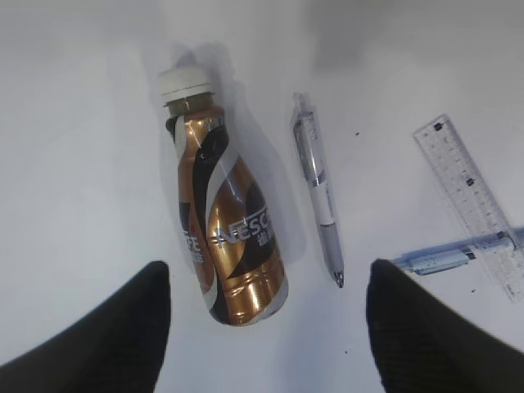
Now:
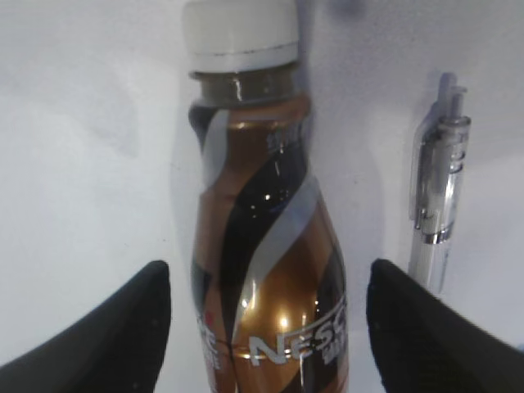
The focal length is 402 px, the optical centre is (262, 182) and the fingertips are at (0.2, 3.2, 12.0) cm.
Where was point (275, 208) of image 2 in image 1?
[215, 158]
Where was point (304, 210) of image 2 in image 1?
[231, 159]
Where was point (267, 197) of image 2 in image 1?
[210, 153]
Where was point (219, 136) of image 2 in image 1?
[181, 128]
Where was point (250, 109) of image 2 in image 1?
[194, 113]
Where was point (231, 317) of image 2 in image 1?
[203, 222]
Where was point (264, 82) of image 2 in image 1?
[199, 101]
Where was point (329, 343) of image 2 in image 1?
[260, 232]
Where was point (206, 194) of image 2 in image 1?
[180, 162]
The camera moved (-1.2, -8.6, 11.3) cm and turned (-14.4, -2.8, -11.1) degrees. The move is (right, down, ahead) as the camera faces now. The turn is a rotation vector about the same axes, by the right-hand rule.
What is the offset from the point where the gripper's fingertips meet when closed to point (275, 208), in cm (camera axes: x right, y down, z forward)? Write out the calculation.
In image 1: (215, 158)
Lens distortion: small
Corrected for the turn = (215, 158) rotated by (14.4, 2.8, 11.1) degrees = (249, 46)
Parallax in y = 46 - 208 = -162 px
Pixels from centre = 46 - 182 = -136 px
Depth = (focal length · move down - pixels from centre · move ahead) / parallax = (402 · (-8.6) - (-136) · 11.3) / (-162) = (-3457.2 - (-1536.8)) / (-162) = -1920.4 / (-162) = 11.9 cm
Right of the camera = (x - centre x) · depth / focal length = (275 - 262) · 11.9 / 402 = 0.4 cm
Down from the camera = (y - centre y) · depth / focal length = (208 - 182) · 11.9 / 402 = 0.8 cm
Offset = (right, down, depth) - fingertips = (0.4, 0.8, 11.9) - (0.2, 3.2, 12.0) = (0.2, -2.4, -0.1) cm
Would the fingertips close on that exact spot? no
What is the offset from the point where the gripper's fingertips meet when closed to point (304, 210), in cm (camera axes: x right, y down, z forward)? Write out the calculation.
In image 1: (231, 159)
Lens distortion: small
Corrected for the turn = (231, 159) rotated by (14.4, 2.8, 11.1) degrees = (265, 51)
Parallax in y = 51 - 210 = -159 px
Pixels from centre = 51 - 182 = -131 px
Depth = (focal length · move down - pixels from centre · move ahead) / parallax = (402 · (-8.6) - (-131) · 11.3) / (-159) = (-3457.2 - (-1480.3)) / (-159) = -1976.9 / (-159) = 12.4 cm
Right of the camera = (x - centre x) · depth / focal length = (304 - 262) · 12.4 / 402 = 1.3 cm
Down from the camera = (y - centre y) · depth / focal length = (210 - 182) · 12.4 / 402 = 0.9 cm
Offset = (right, down, depth) - fingertips = (1.3, 0.9, 12.4) - (0.2, 3.2, 12.0) = (1.1, -2.3, 0.4) cm
Would the fingertips close on that exact spot? no
